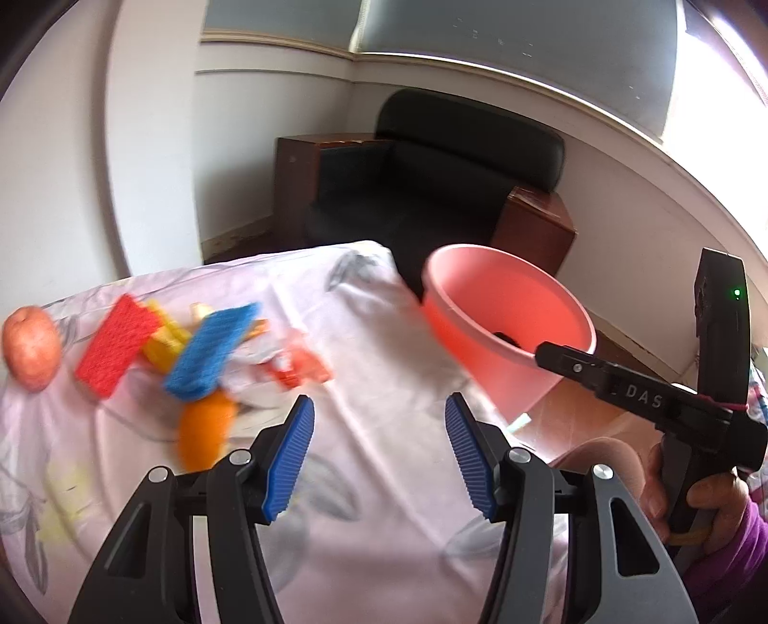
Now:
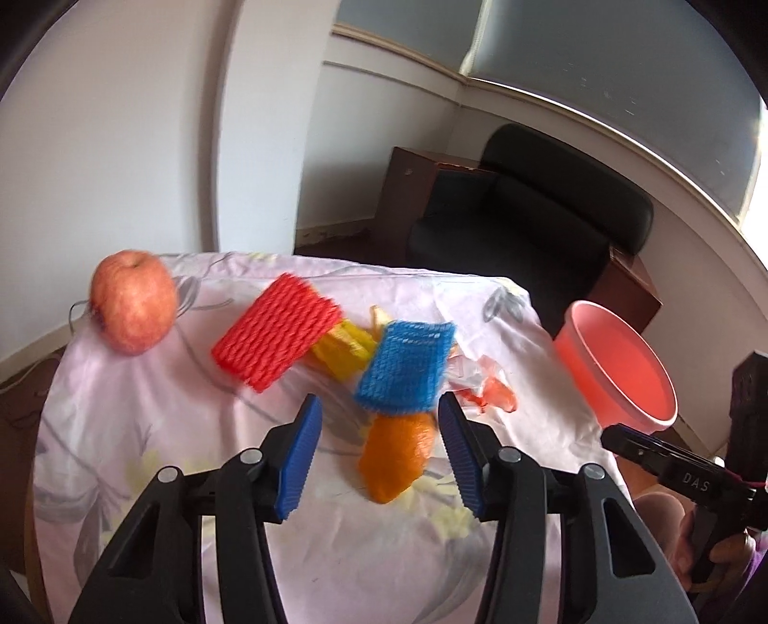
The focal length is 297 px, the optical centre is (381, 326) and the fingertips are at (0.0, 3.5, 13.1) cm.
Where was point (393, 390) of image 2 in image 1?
[187, 378]
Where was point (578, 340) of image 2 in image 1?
[431, 286]
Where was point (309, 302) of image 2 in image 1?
[134, 314]
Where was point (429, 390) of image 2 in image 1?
[208, 373]
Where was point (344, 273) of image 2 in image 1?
[185, 279]
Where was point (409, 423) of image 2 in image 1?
[205, 405]
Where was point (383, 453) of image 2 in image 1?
[187, 436]
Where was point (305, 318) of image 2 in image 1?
[130, 329]
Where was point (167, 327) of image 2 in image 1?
[56, 362]
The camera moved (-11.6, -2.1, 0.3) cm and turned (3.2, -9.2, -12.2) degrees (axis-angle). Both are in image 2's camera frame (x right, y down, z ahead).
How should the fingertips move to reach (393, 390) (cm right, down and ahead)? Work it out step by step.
Same point in image 1: (187, 378)
Lens distortion: too large to triangulate
Depth ≈ 18.2 cm
Right of the camera = (x - centre x) * depth / focal length = (393 - 381) * 18.2 / 297 = 0.7 cm
Down from the camera = (y - centre y) * depth / focal length = (390 - 326) * 18.2 / 297 = 3.9 cm
From the fingertips = (right, down, depth) - fingertips = (0.7, 3.9, 18.2) - (0.0, 3.5, 13.1) = (0.7, 0.4, 5.1) cm
Between the fingers? no
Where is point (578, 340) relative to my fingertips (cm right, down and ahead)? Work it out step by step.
Same point in image 1: (431, 286)
Lens distortion: too large to triangulate
Depth ≈ 27.3 cm
Right of the camera ≈ 21.6 cm
Down from the camera ≈ 1.5 cm
From the fingertips = (right, down, depth) - fingertips = (21.6, 1.5, 27.3) - (0.0, 3.5, 13.1) = (21.6, -2.0, 14.2) cm
Between the fingers? no
